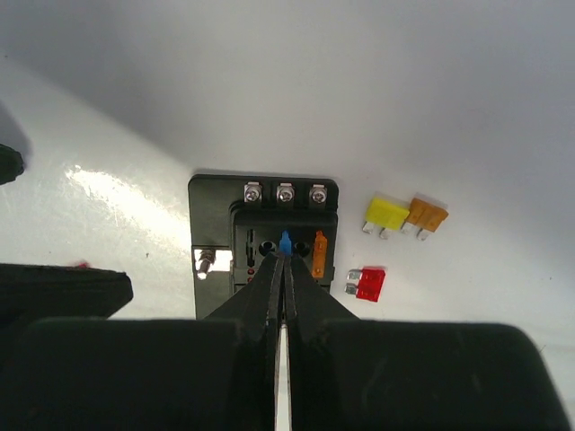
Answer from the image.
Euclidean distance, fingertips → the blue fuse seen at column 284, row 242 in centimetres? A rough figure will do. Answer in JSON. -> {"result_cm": 1}
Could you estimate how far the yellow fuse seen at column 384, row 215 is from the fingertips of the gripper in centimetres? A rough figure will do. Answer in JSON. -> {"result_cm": 6}
